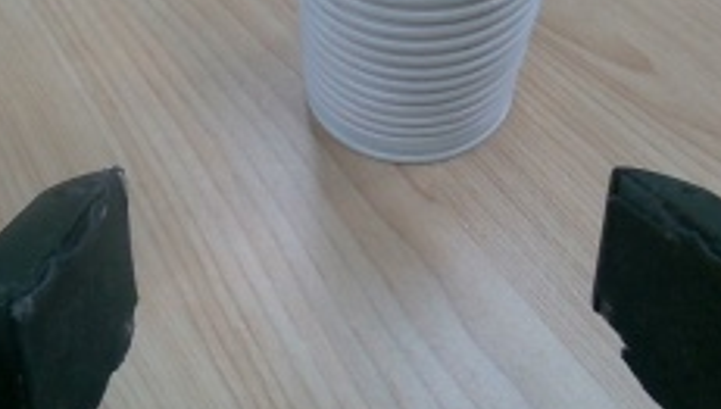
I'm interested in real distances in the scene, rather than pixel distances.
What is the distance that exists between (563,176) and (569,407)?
0.073 metres

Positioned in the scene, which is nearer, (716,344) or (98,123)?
(716,344)

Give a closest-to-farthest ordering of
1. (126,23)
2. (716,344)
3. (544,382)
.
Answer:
(716,344) → (544,382) → (126,23)

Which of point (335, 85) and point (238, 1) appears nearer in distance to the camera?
point (335, 85)

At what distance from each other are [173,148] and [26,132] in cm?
5.5

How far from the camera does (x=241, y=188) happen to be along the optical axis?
220 mm

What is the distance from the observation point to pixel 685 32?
251 millimetres

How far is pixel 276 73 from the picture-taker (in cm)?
24.4

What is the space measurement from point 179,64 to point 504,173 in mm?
123

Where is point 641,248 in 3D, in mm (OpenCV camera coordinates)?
(36, 5, 90)

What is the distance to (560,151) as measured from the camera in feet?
0.741

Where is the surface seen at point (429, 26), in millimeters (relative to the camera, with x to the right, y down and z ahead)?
(17, -45, 170)

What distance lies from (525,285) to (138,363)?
0.114 metres

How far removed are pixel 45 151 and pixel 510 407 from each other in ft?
0.560

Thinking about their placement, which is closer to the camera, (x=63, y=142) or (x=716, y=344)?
(x=716, y=344)

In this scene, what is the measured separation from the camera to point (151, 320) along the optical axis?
0.649ft

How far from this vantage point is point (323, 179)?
221mm

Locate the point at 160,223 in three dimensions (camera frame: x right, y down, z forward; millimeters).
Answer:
(-64, 6, 214)

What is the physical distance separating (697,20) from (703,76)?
0.089 ft

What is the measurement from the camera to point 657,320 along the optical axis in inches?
3.47

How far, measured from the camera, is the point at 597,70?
24.2cm

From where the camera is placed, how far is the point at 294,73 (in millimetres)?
244

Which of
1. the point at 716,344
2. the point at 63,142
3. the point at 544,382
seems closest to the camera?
the point at 716,344
